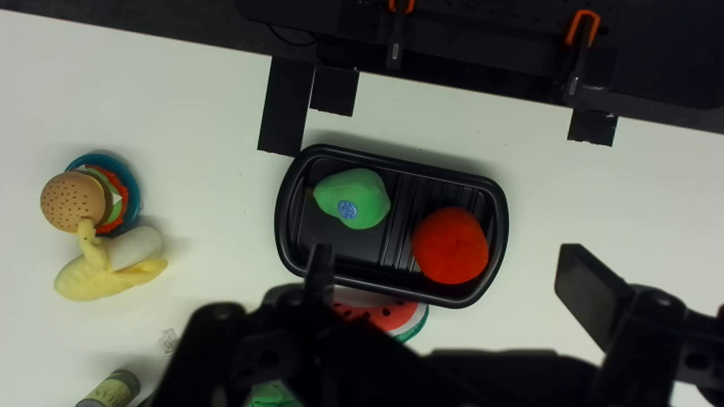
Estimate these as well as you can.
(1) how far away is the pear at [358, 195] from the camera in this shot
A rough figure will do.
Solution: It's about 42 cm away.
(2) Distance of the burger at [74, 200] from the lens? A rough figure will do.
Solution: About 43 cm from the camera.
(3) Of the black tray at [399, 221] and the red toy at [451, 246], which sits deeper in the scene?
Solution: That would be the black tray.
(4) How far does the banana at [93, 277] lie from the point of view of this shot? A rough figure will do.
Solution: It's roughly 46 cm from the lens.
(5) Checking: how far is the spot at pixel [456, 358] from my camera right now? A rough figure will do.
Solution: Roughly 10 cm from the viewpoint.
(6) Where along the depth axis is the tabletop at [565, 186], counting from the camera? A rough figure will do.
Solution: 47 cm.
